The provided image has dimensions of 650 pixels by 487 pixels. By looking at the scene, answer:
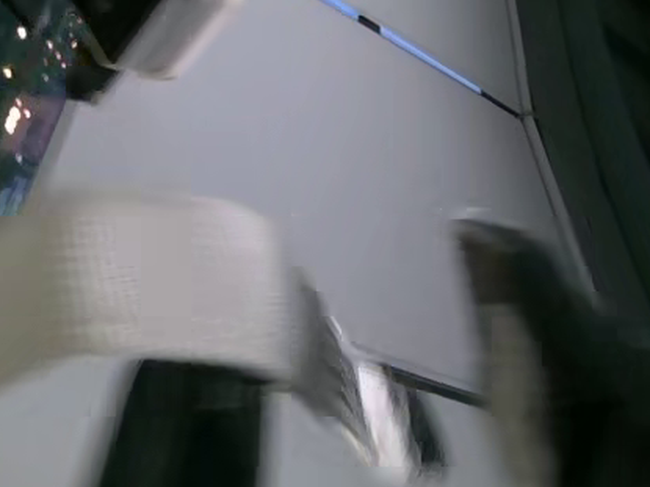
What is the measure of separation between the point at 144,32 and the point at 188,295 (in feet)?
0.346

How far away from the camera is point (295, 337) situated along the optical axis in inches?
3.20

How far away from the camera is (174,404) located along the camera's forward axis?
0.221 ft

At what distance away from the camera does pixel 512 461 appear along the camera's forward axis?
8.7 centimetres

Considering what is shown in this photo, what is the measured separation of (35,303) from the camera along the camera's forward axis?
8.0cm

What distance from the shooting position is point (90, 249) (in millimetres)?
80

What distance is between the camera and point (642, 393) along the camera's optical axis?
0.073m

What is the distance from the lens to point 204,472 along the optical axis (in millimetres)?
65

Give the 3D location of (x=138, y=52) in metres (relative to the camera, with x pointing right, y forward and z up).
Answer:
(-0.051, 0.161, 0.053)

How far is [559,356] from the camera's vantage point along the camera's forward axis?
8.2 cm

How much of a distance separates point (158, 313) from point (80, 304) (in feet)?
0.034

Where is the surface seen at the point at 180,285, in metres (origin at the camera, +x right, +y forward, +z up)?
(-0.019, 0.079, -0.005)

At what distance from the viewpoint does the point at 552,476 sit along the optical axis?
0.258 ft

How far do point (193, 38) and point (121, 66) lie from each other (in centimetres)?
2.2

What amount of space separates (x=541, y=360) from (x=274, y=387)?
1.42 inches

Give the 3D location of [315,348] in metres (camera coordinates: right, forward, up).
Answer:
(-0.001, 0.085, -0.014)

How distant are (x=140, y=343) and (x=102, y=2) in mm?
126

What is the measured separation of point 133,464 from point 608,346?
0.189 feet
